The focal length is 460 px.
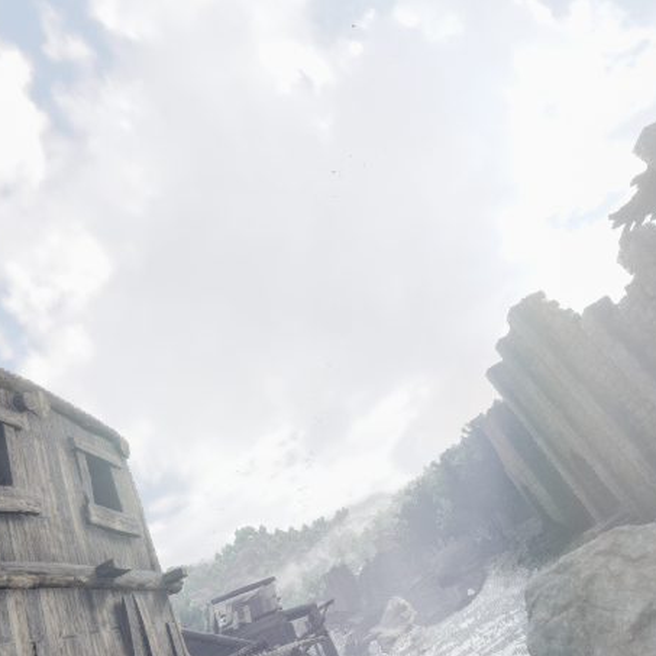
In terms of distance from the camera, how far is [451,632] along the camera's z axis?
117 ft

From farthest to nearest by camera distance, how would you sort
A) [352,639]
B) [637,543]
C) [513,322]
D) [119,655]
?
[352,639]
[513,322]
[637,543]
[119,655]

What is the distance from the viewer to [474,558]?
55195mm

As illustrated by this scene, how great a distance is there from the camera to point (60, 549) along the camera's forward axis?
590 centimetres

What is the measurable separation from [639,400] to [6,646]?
23.7 m

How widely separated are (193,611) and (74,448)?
238 ft

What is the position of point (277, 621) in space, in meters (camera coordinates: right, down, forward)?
(-3.23, 19.65, 31.49)

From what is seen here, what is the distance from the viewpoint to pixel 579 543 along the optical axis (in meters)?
31.1

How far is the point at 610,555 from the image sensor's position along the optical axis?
1452 cm

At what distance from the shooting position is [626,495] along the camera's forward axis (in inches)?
975

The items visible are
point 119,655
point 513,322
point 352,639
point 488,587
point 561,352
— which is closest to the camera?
point 119,655

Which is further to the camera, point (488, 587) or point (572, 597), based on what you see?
point (488, 587)

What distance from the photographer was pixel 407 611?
51.6 metres

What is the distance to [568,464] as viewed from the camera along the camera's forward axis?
30.5 metres

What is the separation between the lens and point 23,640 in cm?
464

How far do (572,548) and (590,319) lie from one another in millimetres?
19823

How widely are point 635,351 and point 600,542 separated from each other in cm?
841

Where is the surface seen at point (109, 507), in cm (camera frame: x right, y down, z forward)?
(-351, 292, 778)

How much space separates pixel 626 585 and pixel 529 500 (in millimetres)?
28823

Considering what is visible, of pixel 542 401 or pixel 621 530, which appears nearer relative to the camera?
pixel 621 530

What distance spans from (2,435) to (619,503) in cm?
3255

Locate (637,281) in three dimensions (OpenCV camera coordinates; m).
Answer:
(12.05, -1.79, 17.25)

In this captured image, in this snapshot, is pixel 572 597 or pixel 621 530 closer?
pixel 621 530
